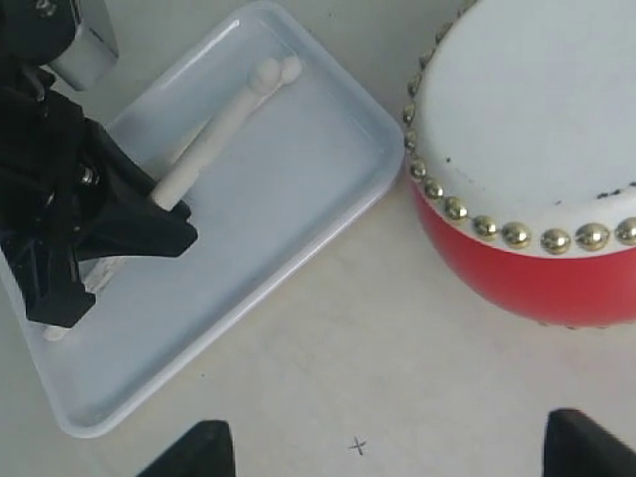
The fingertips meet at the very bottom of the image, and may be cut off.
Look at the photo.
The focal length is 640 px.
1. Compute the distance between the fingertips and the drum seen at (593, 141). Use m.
0.133m from the fingertips.
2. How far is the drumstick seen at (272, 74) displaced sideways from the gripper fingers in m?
I'd say 0.064m to the left.
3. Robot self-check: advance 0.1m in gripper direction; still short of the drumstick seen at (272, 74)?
yep
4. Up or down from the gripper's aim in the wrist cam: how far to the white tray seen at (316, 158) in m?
A correction of 0.012m up.
